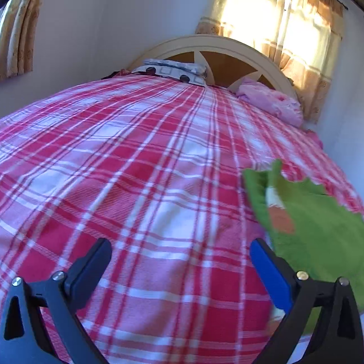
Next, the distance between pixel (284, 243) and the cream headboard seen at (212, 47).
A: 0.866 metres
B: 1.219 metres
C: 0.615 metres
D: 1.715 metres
D
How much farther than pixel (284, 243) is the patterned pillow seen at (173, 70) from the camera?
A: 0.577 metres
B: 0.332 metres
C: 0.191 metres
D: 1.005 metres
D
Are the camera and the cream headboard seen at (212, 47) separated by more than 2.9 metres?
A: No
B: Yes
A
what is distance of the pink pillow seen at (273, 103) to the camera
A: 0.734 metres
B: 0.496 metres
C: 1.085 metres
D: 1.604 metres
C
